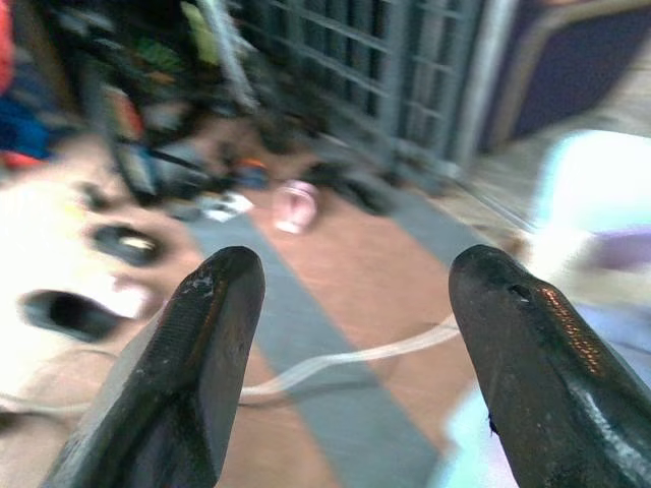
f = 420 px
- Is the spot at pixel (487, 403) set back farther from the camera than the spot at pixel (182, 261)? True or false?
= False
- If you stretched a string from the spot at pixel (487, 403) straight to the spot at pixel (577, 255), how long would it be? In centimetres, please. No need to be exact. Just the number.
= 37
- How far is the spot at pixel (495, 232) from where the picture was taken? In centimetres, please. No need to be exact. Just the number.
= 117
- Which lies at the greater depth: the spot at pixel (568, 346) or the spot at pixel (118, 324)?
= spot at pixel (118, 324)
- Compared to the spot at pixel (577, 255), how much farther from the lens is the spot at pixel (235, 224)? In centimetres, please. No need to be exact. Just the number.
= 84
